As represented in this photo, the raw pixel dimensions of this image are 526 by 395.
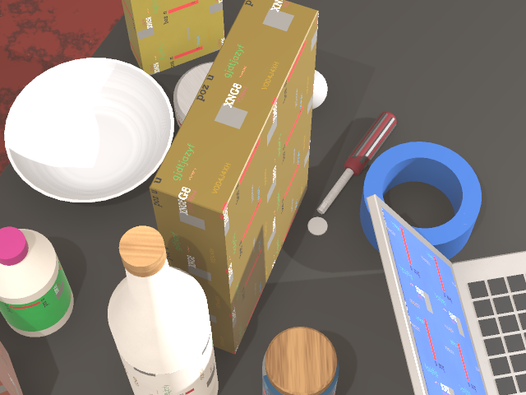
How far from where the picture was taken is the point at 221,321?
922 mm

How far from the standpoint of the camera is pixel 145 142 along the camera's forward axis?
3.555 ft

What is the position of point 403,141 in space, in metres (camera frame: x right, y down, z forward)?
(0.144, -0.058, 1.092)

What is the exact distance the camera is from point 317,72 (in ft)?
3.58

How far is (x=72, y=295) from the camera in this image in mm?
1011

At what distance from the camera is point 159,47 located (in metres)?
1.10

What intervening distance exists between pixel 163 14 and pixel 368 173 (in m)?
0.26

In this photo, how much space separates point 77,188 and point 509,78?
464mm

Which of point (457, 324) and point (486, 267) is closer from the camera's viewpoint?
point (457, 324)

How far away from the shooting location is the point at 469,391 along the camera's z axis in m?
0.90

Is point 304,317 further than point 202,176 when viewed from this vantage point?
Yes

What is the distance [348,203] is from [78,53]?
1137 mm

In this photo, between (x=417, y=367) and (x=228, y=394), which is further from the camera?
(x=228, y=394)

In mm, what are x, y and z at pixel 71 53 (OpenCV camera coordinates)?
(-372, -278, 2067)

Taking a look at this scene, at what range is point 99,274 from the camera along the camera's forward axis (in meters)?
1.02

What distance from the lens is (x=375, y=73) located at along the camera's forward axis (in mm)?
1131

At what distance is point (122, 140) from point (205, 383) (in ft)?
1.00
